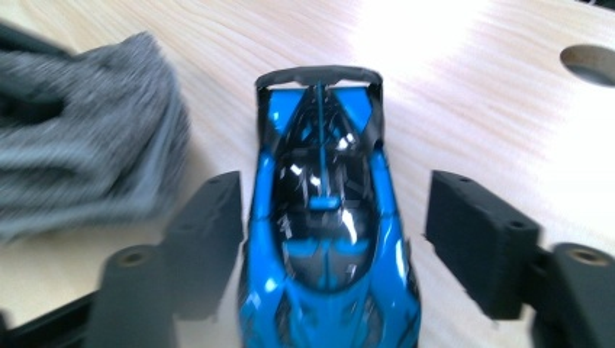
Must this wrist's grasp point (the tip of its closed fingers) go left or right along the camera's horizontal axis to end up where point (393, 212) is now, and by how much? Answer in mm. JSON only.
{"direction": "right", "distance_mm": 27}

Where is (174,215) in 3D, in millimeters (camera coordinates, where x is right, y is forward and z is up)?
(-68, 161, -21)

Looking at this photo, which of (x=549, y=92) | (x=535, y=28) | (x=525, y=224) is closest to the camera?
(x=525, y=224)

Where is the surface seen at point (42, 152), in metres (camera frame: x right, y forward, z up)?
(-0.095, 0.112, 0.007)

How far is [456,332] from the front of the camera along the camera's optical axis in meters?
0.12

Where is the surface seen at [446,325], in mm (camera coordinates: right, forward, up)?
(56, 127, -62)

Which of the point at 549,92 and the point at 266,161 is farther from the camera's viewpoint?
the point at 549,92

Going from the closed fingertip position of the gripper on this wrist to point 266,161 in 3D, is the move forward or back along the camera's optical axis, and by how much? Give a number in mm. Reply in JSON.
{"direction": "forward", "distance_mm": 33}

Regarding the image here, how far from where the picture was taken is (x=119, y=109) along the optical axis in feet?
0.42

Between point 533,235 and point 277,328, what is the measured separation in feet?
0.27

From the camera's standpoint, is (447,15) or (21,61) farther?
(447,15)

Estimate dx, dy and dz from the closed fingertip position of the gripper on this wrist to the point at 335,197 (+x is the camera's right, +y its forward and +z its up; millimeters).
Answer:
(3, 14, -3)

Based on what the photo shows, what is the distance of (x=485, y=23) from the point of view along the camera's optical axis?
0.25m

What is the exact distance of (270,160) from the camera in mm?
144

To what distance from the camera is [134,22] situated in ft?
0.89

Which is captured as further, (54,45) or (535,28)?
(535,28)

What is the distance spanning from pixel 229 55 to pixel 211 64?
1.6cm

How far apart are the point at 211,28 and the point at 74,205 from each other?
0.20 m

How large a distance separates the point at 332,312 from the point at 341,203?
0.04 meters

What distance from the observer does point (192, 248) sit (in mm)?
66

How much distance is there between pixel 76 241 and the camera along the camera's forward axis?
15.3 centimetres

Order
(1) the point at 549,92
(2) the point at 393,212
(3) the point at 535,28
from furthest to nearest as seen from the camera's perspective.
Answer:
(3) the point at 535,28
(1) the point at 549,92
(2) the point at 393,212

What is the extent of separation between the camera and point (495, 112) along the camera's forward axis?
0.20m

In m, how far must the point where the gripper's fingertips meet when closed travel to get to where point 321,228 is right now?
0.02

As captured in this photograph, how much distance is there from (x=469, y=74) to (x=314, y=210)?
16.7cm

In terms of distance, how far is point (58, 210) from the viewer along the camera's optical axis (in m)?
0.12

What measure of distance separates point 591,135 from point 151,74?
0.24 m
